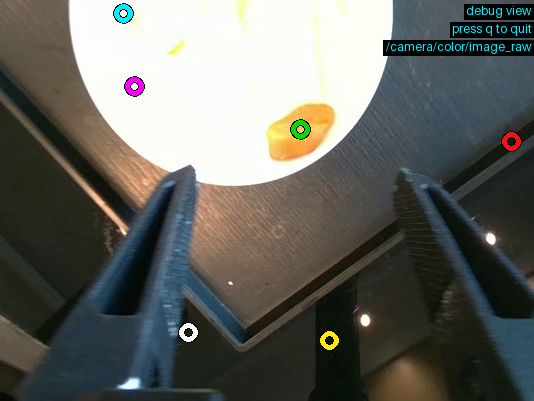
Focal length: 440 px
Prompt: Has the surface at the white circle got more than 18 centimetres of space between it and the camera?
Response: yes

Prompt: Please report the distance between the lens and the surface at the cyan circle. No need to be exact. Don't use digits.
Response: nineteen centimetres

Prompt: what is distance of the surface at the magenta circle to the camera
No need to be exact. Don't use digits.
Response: nineteen centimetres

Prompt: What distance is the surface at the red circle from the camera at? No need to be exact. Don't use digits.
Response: twenty centimetres

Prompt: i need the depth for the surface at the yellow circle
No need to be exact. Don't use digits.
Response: twenty-four centimetres

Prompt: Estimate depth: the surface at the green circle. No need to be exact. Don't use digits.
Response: eighteen centimetres

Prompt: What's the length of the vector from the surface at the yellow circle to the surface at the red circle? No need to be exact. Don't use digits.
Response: fourteen centimetres

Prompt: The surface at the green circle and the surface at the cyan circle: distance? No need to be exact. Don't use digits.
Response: nine centimetres

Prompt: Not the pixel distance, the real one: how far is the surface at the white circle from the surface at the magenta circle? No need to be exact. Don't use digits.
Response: fifteen centimetres

